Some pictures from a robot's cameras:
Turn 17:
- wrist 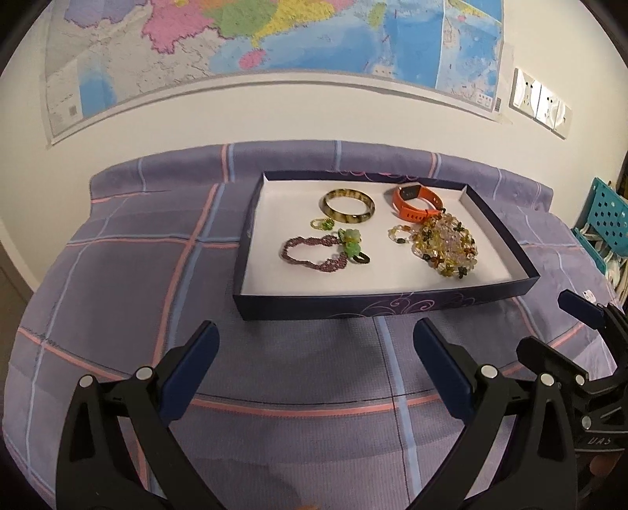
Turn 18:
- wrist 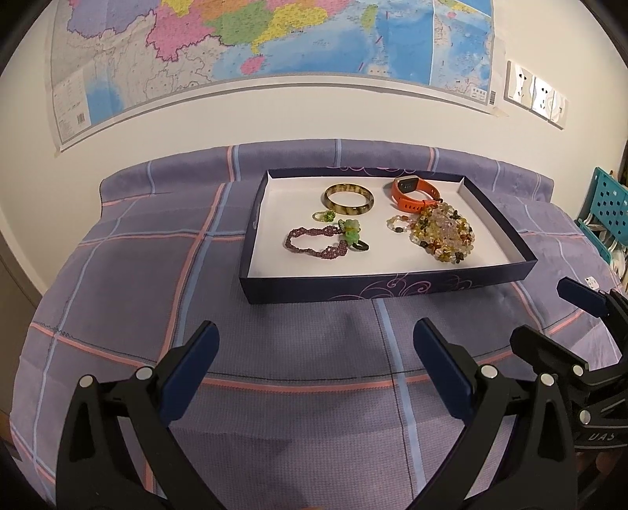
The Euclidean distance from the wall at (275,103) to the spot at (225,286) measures 286 mm.
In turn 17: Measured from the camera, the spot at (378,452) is 106 mm away.
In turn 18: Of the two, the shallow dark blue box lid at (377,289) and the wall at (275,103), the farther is the wall.
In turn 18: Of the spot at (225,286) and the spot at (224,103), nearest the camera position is the spot at (225,286).
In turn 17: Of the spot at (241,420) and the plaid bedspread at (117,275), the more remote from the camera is the plaid bedspread at (117,275).
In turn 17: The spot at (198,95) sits 274 mm from the camera.
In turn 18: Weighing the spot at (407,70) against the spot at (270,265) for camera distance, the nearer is the spot at (270,265).
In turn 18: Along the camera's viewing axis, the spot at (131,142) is 318 mm out.
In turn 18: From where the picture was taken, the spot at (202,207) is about 286 mm away.
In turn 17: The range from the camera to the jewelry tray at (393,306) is 170 mm.
